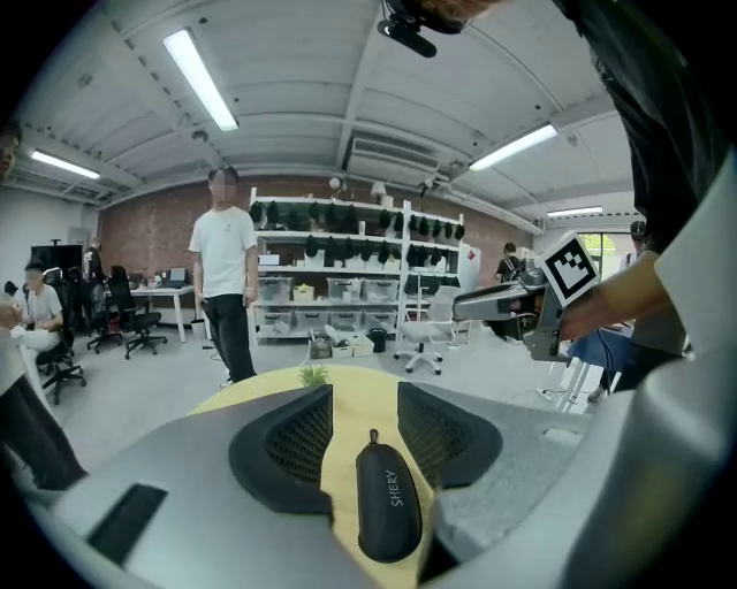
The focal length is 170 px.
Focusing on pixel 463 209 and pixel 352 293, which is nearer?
pixel 352 293

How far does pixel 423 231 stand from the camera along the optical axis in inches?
93.15

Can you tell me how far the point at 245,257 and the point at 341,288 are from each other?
1186 millimetres

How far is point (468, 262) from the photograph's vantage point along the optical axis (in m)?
2.699

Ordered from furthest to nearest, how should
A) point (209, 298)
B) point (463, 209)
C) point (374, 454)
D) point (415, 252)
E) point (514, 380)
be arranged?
point (463, 209) → point (415, 252) → point (514, 380) → point (209, 298) → point (374, 454)

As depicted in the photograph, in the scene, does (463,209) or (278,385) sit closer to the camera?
(278,385)

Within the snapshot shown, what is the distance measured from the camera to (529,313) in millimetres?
165

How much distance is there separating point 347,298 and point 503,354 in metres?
2.338

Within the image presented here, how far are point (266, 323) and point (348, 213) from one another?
1.745m

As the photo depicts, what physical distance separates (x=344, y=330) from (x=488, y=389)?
1841mm

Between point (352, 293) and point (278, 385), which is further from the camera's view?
point (352, 293)

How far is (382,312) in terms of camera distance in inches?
93.15

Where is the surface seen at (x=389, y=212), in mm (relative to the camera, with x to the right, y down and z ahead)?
(299, -1155, 2208)

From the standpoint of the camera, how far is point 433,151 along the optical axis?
203.1 cm

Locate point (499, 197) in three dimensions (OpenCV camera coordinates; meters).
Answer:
(2.989, -2.286, 3.087)

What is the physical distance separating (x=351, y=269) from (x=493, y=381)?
211.8cm

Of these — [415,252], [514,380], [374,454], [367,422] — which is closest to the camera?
[374,454]

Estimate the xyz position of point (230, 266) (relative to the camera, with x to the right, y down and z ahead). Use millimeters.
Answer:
(-895, -205, 964)

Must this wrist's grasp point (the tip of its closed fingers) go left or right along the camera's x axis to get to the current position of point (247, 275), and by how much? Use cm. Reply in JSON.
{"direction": "left", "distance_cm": 85.8}

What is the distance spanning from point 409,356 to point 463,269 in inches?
67.65

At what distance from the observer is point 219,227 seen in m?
0.881

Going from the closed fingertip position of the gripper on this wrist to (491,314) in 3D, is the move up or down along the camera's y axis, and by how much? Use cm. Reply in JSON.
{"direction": "up", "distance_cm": 3.1}

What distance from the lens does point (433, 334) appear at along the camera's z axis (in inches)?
65.31

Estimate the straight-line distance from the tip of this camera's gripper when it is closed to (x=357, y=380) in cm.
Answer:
39.8

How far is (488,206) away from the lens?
9.775ft

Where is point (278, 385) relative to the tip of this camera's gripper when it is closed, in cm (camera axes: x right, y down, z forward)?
(-24.7, 18.4, 29.8)

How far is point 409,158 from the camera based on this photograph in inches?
79.32
